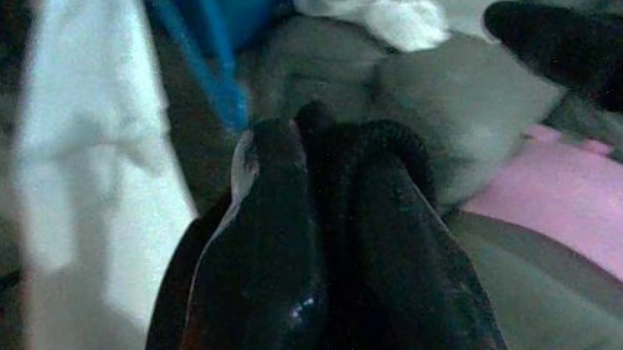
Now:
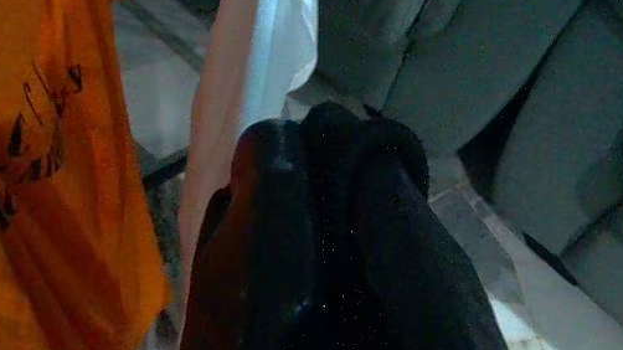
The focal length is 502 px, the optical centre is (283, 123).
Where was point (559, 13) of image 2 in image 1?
[350, 110]
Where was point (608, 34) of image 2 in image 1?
hidden
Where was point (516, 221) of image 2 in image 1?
hidden
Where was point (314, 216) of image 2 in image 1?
on the gripper
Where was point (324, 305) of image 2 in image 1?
on the gripper
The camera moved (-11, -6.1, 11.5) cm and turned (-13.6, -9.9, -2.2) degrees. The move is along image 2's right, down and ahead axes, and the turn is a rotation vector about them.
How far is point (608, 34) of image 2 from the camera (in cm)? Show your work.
Match in image 1: hidden, so can't triangulate
Estimated depth ≈ 61.7 cm
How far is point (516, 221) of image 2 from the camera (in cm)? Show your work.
Match in image 1: hidden, so can't triangulate
Estimated depth ≈ 87.0 cm
